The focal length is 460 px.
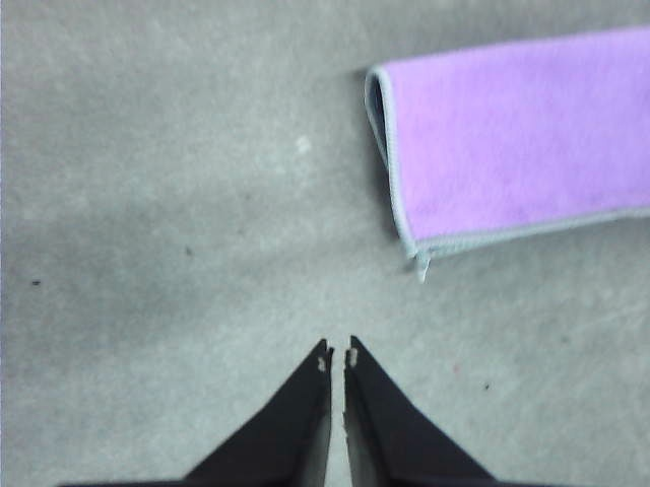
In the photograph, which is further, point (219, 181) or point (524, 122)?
point (524, 122)

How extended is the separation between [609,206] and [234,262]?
0.224 metres

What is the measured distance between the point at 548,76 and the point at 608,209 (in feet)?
0.290

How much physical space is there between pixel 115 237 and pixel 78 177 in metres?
0.037

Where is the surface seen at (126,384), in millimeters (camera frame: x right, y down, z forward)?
(-105, 70, 231)

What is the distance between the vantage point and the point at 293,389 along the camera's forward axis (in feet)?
0.314

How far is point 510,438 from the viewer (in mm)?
261

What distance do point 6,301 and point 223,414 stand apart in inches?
4.72

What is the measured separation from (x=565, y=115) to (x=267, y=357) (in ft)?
0.751

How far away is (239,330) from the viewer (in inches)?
9.59

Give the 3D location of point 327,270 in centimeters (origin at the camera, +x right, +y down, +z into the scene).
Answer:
(-0.6, 1.5, 25.6)

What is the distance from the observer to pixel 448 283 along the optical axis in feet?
0.875

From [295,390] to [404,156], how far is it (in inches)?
7.07

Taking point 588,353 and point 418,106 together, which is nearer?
point 418,106

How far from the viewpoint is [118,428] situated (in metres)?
0.227

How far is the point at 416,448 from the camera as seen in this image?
7.6 cm

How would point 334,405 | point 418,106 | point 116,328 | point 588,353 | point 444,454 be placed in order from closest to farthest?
1. point 444,454
2. point 334,405
3. point 116,328
4. point 418,106
5. point 588,353

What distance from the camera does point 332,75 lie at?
272 millimetres

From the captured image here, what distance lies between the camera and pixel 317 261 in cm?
25.5

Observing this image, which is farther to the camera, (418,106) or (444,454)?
(418,106)

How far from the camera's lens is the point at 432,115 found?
0.258 m

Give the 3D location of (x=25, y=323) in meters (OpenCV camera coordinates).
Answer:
(-0.153, 0.039, 0.227)

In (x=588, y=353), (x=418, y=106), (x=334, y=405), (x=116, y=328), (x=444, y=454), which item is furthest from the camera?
(x=588, y=353)
